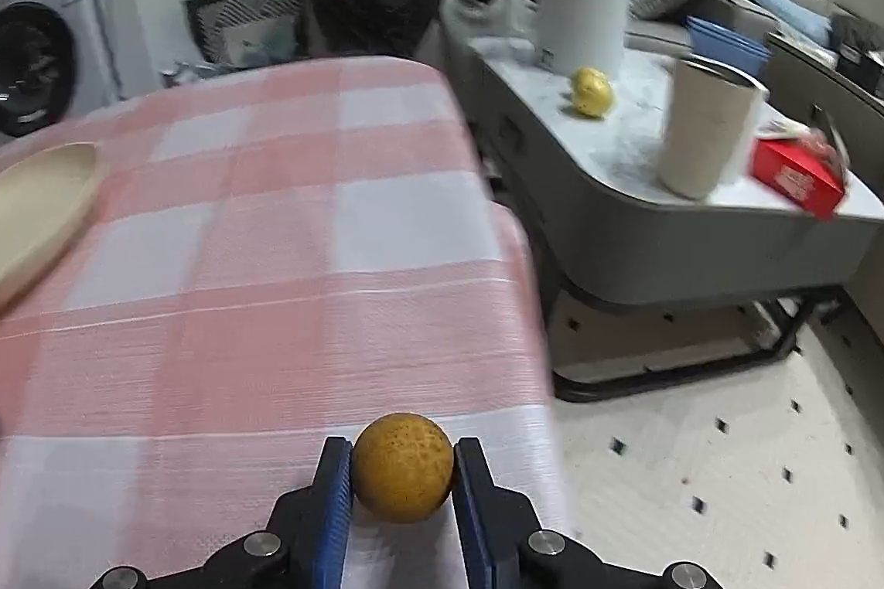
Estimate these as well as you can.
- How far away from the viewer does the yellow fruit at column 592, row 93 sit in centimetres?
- 45.8 cm.
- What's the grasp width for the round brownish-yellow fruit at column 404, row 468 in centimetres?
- 2.3 cm.
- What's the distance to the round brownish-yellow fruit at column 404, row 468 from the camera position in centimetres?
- 9.9 cm.
